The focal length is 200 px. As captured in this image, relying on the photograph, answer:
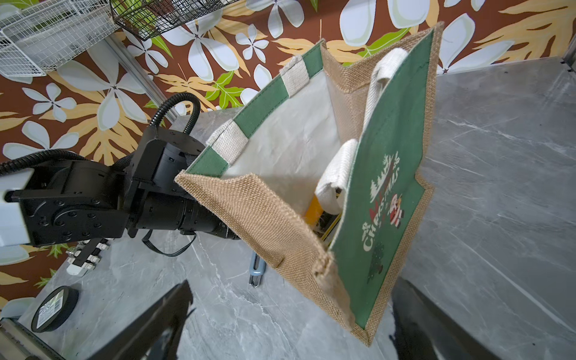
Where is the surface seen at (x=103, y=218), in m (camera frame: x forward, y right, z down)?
(0.211, -0.192, 0.038)

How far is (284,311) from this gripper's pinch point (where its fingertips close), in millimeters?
253

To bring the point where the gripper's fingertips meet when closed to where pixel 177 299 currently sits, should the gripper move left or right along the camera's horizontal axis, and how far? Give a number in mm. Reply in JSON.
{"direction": "left", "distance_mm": 47}

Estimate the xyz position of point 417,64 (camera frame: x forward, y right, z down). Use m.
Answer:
(0.203, 0.132, -0.108)

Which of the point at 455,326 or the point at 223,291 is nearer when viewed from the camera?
the point at 455,326

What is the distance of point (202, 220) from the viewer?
0.293 metres

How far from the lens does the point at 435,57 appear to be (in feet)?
0.698

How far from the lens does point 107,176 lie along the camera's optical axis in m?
0.233

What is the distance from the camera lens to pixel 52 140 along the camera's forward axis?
566 mm

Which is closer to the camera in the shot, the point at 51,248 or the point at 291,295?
the point at 291,295

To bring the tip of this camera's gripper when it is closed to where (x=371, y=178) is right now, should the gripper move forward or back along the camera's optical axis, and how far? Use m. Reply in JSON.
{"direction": "forward", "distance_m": 0.091}

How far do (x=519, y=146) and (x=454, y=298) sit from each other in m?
0.273

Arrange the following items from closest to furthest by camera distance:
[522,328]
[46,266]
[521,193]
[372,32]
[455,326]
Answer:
1. [455,326]
2. [522,328]
3. [521,193]
4. [372,32]
5. [46,266]

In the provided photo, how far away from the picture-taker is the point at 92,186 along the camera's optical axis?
0.211 metres

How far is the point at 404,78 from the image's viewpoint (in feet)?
0.621

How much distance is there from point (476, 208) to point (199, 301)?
1.555 feet

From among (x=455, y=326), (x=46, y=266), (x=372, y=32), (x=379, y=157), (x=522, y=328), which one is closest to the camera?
(x=455, y=326)

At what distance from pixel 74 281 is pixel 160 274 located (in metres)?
0.263

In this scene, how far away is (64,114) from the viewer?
1.928 feet

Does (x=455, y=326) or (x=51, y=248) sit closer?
(x=455, y=326)

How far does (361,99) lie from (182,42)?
657 mm

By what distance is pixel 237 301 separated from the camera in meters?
0.339

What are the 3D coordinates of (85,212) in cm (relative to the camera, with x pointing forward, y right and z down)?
(20.0, -20.0, 3.0)

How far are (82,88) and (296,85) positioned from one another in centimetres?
74.9

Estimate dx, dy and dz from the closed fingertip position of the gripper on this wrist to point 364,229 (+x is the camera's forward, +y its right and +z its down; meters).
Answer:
(0.109, 0.078, -0.004)

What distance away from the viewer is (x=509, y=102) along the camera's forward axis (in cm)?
38.8

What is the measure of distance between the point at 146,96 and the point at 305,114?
2.623 feet
